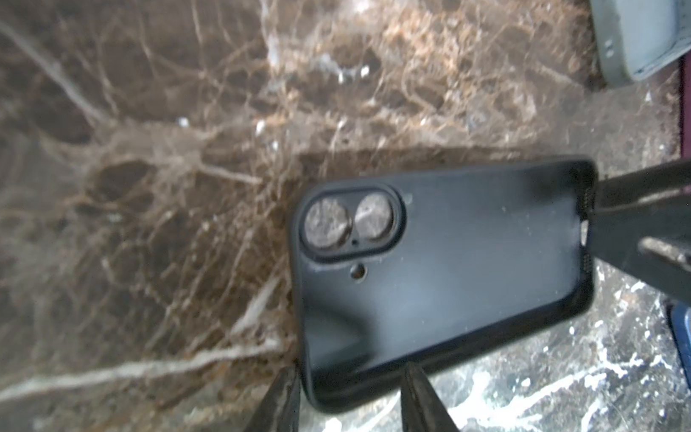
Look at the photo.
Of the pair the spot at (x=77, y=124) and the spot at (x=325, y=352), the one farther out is the spot at (x=325, y=352).
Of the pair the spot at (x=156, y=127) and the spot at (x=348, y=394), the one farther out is the spot at (x=348, y=394).
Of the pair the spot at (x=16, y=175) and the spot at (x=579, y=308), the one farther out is the spot at (x=579, y=308).
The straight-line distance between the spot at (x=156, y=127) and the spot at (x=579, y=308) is eight inches.
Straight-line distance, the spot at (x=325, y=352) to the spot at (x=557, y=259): five inches.
